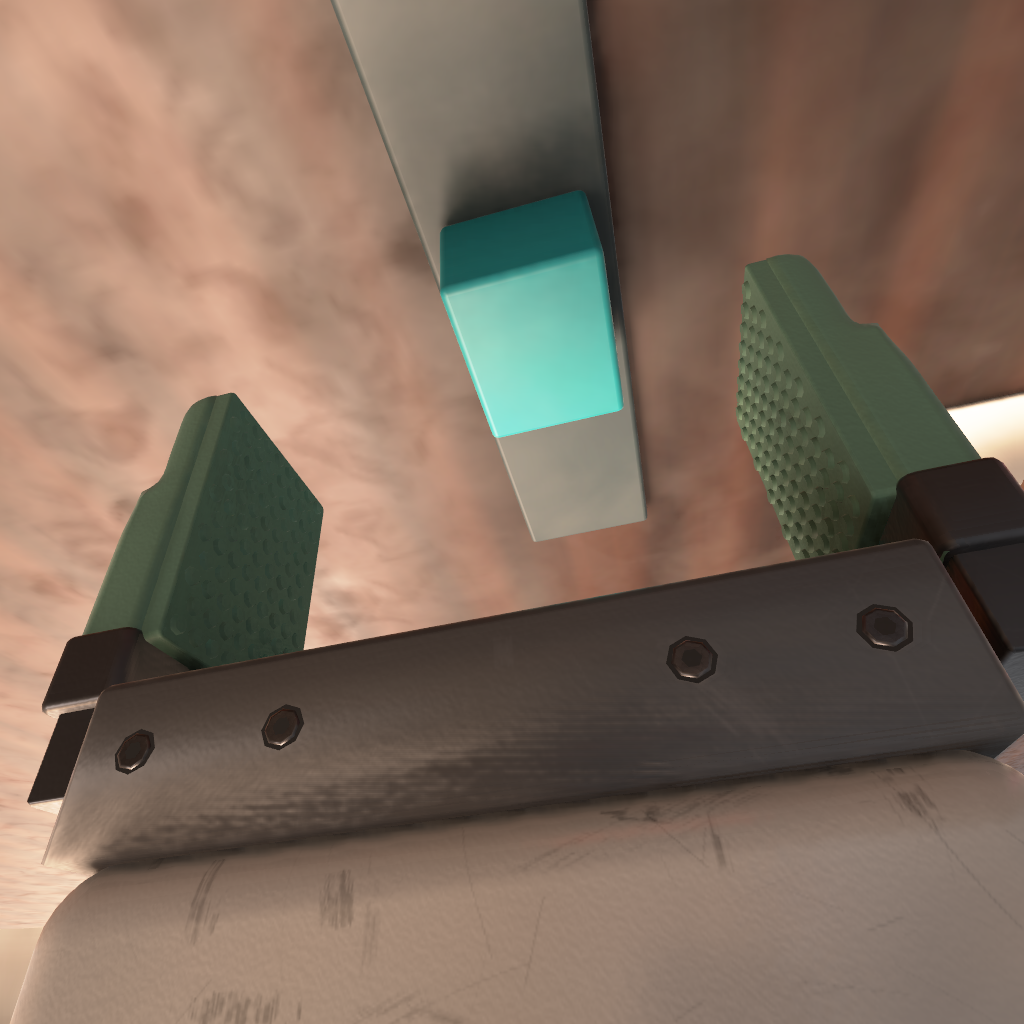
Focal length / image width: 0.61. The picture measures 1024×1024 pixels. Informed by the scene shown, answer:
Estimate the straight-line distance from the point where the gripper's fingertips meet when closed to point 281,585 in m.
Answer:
0.056

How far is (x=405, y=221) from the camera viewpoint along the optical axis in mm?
169

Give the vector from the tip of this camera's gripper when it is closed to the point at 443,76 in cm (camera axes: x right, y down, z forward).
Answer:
(-1.2, -7.2, 0.8)

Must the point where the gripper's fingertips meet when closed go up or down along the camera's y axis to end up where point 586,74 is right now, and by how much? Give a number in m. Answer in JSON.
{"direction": "up", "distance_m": 0.074}

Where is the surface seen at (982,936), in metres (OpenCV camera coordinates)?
(0.033, 0.030, 0.044)

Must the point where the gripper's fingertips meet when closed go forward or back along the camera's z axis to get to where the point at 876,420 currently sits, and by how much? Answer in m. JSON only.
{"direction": "back", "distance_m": 0.048}

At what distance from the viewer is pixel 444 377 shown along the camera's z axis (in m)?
0.211

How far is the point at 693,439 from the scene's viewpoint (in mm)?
243

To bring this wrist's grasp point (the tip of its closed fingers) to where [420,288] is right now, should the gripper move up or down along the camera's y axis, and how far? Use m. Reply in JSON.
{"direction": "up", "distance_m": 0.043}

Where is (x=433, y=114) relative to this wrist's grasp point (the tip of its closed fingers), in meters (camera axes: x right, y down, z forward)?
(-0.015, -0.067, 0.013)

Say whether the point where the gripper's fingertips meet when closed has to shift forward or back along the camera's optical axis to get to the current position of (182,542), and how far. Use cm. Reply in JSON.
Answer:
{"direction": "back", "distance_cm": 3.0}

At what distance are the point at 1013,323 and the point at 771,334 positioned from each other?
16.9cm

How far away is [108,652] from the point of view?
87mm

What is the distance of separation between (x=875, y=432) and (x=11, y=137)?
19.1cm

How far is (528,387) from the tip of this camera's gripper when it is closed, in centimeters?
4.0

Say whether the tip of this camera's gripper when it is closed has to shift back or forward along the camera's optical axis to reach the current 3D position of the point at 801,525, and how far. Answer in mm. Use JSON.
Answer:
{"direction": "back", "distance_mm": 23}

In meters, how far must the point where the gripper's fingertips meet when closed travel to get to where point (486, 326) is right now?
0.032

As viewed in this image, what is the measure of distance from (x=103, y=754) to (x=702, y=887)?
0.064 m

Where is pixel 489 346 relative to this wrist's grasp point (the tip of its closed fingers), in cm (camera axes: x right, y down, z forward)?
(-0.3, -1.9, 2.7)

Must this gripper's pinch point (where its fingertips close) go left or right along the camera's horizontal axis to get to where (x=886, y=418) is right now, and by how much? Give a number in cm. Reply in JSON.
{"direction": "right", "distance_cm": 5.0}
